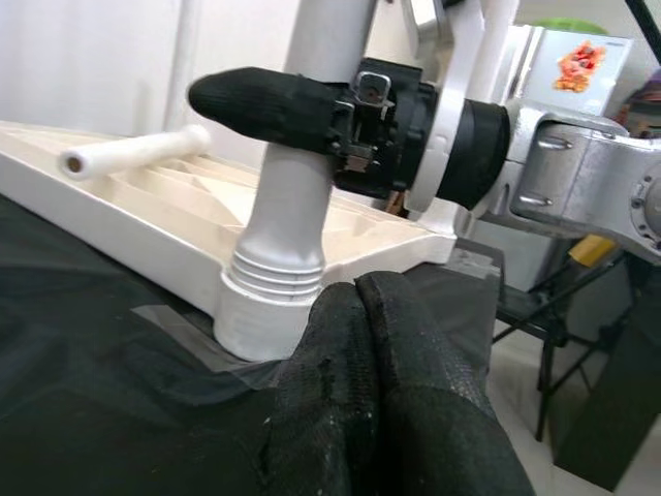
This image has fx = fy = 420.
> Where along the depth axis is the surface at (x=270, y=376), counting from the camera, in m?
Depth: 0.216 metres.
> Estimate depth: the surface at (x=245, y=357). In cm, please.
That's 22.8 centimetres.
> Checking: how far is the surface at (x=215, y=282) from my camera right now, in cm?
Roughly 25.1 centimetres from the viewpoint.
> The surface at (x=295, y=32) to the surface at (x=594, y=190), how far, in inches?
It comes to 6.1 inches.
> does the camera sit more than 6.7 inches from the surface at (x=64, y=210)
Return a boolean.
true
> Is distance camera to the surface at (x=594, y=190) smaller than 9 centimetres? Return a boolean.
false
